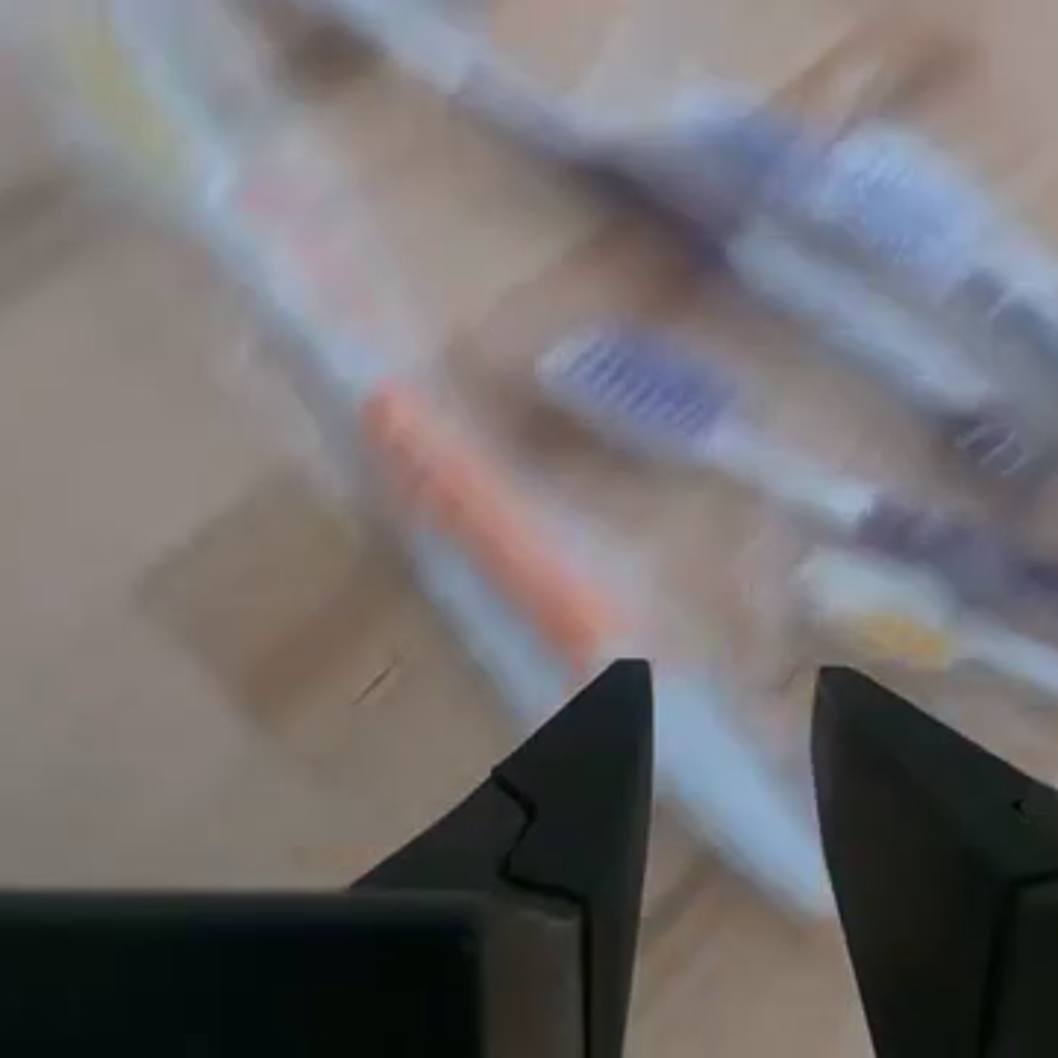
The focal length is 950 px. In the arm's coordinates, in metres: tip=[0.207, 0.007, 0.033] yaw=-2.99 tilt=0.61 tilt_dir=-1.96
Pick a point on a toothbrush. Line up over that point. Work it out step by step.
Toothbrush: pixel (648, 395)
Going straight down, the gripper lands at: (595, 702)
Error right in the picture ≈ 0.008 m
Error up in the picture ≈ 0.053 m
Picture right, in the arm's axes = (cos(yaw), sin(yaw)) = (cos(-2.99), sin(-2.99)) = (-0.989, -0.151)
Picture up, in the arm's axes = (-sin(yaw), cos(yaw)) = (0.151, -0.989)
Move = error right × picture right + error up × picture up = 0.008 × (-0.989, -0.151) + 0.053 × (0.151, -0.989) = (0.000, -0.054) m
New position = tip + move = (0.207, 0.007) + (0.000, -0.054) = (0.207, -0.047) m
Distance to move = √(0.000² + (-0.054)²) = 0.054 m
Lined up to begin with (within 0.02 m)? 0.054 ≥ 0.02, so no
